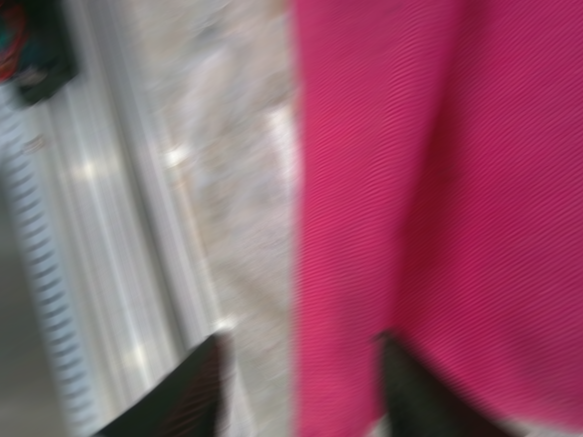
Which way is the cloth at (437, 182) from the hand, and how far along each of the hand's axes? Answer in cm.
5.2 centimeters right, then 2.6 centimeters up, then 5.9 centimeters forward
